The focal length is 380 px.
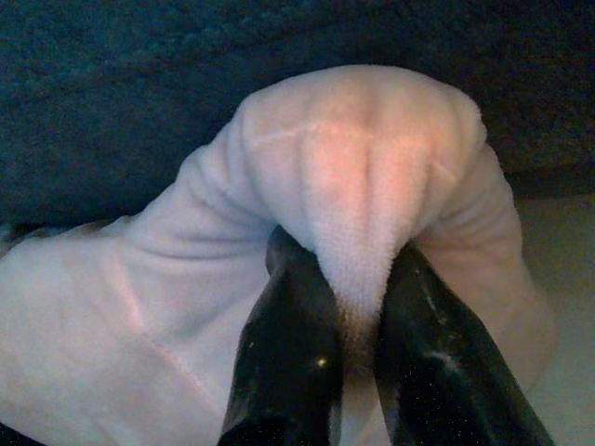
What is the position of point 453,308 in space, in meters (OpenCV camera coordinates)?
(0.026, 0.015, 0.063)

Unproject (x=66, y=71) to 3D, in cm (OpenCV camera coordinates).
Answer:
(-5.5, -3.5, 9.0)

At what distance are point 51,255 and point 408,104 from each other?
13.7 cm

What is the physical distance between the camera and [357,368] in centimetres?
6.9

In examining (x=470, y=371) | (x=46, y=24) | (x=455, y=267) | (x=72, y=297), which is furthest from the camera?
(x=72, y=297)

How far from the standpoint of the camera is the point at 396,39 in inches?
2.95

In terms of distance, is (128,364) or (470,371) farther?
(128,364)

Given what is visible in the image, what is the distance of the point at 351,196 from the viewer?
6.5 centimetres

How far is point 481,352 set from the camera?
0.197ft

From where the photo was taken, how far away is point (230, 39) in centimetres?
7.8

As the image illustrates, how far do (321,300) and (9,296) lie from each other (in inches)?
5.22

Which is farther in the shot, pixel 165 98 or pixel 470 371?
pixel 165 98

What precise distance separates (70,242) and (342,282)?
12.0 centimetres

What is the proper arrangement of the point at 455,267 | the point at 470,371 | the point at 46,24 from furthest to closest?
the point at 455,267 → the point at 46,24 → the point at 470,371

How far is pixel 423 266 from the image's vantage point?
0.210 ft

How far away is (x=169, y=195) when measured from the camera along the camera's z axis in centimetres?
10.7

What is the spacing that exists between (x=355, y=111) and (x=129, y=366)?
10.6 centimetres

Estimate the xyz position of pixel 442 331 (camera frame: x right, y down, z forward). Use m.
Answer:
(0.024, 0.018, 0.061)

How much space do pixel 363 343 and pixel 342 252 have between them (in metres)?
0.017

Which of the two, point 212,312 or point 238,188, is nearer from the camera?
point 238,188

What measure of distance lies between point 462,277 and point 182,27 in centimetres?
9.7

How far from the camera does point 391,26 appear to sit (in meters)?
0.072

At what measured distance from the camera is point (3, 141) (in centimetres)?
11.4
